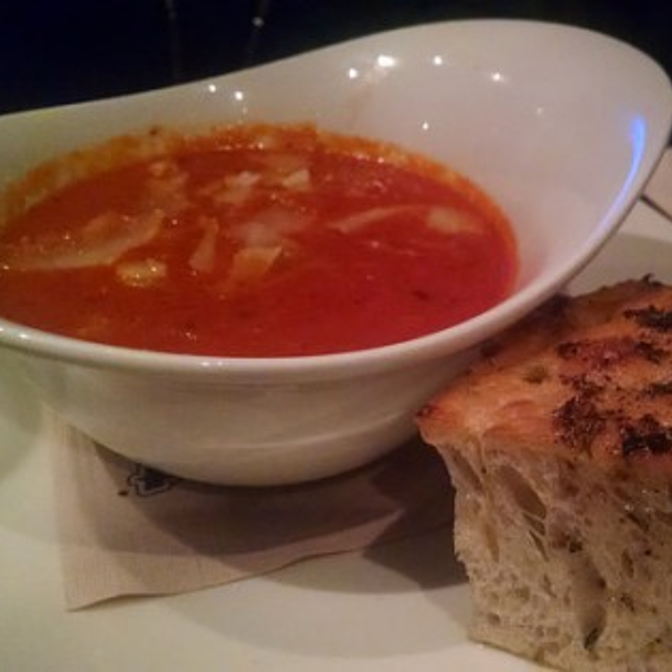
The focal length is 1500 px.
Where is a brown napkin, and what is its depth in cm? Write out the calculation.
Pixel: (225, 523)
Edges: (62, 532), (451, 502)
Apparent size = √((451 - 62)² + (532 - 502)²) = 390 px
Actual size ≈ 8.0 cm
Distance = focal length · actual size / apparent size = 1500 · 8.0 / 390 = 30.8 cm
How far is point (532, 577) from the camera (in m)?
0.284
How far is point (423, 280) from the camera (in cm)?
32.5
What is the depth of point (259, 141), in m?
0.374
